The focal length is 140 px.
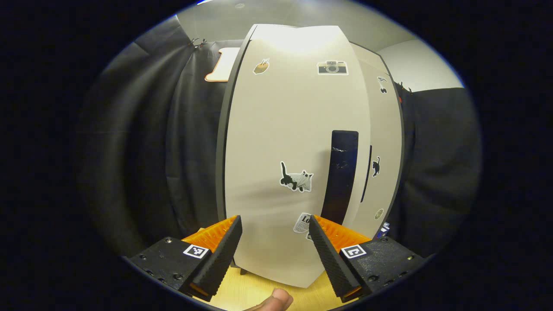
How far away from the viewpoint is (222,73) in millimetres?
536

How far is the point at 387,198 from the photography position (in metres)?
0.31

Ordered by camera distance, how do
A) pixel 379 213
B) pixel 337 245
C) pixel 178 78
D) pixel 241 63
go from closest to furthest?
pixel 337 245 < pixel 241 63 < pixel 379 213 < pixel 178 78

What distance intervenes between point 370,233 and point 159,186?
35.11 inches

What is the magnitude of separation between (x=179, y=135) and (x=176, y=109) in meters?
0.16

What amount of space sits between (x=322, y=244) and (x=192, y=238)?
0.332ft

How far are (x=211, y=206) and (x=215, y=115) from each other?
0.52 m

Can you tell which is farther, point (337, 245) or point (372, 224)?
point (372, 224)

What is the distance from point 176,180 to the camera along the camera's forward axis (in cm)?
54.1

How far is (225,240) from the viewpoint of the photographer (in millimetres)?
82

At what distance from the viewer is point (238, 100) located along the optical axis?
0.806ft

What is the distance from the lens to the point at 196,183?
0.60m

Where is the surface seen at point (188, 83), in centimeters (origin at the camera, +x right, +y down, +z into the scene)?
(-47.1, -45.7, 52.4)

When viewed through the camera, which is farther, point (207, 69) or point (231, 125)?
point (207, 69)

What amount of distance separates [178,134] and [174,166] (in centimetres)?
18.0

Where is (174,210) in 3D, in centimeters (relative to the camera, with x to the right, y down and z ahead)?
(-53.9, 31.5, 53.6)

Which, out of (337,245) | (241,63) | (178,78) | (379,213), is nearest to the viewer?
(337,245)

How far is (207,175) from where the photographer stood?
0.61 metres

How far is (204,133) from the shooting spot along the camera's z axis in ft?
1.92

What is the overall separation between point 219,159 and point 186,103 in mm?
538

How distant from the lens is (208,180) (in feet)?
2.03

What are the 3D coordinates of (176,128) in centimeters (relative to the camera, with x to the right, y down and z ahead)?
(-48.8, -16.3, 52.9)
